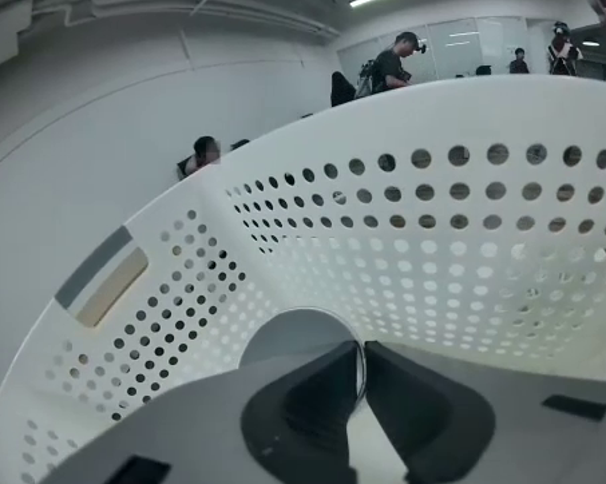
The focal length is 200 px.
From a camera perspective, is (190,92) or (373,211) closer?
(373,211)

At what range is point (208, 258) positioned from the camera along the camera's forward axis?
0.194m

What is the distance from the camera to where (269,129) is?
9.446 ft

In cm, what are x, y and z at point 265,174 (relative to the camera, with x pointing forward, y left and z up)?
(13.9, 2.7, 4.6)

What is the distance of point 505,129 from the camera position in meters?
0.047

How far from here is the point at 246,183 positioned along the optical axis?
0.158m

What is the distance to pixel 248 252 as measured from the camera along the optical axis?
218 millimetres

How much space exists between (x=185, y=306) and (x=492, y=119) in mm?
245

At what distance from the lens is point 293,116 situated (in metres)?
3.233

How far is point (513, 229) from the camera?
6.0 cm

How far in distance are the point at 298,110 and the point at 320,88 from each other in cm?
105.9

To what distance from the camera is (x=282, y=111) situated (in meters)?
3.047

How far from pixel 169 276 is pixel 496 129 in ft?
0.776

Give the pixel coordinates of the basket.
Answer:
(456, 239)

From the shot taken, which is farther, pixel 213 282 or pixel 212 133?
pixel 212 133

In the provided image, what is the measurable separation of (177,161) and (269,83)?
1.940 meters

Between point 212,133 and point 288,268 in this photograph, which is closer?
point 288,268

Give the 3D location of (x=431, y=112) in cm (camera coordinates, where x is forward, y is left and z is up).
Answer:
(6.3, -5.0, 5.4)
